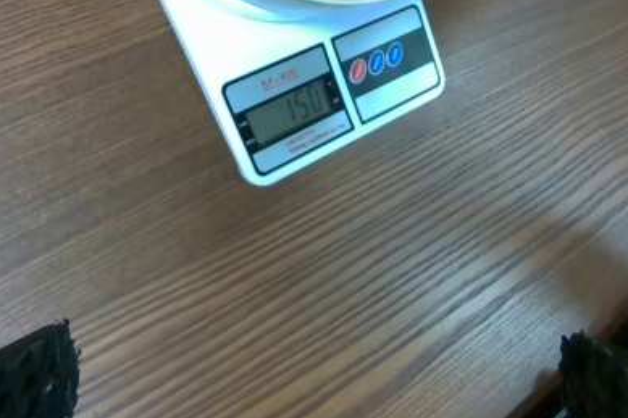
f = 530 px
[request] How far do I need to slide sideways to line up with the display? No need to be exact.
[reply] 3cm left
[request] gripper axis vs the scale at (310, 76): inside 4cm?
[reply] Yes
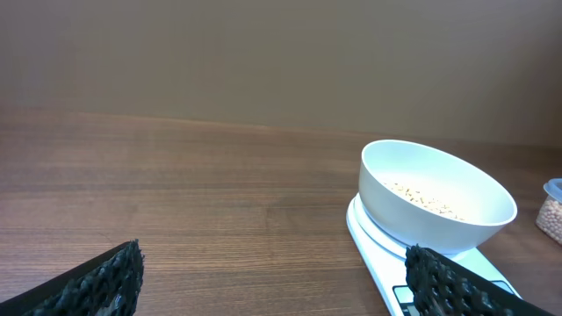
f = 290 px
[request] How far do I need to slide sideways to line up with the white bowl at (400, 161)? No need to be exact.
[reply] 17cm right
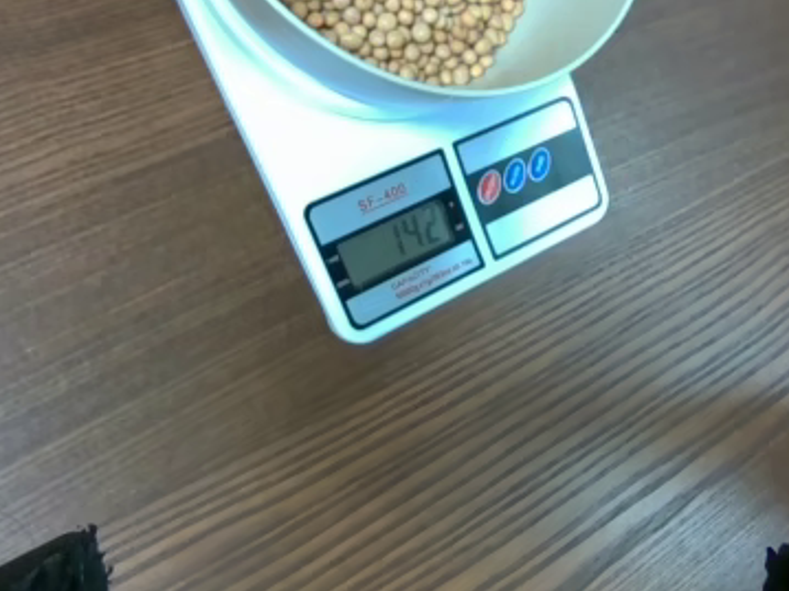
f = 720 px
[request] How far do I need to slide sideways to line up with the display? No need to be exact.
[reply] 2cm left
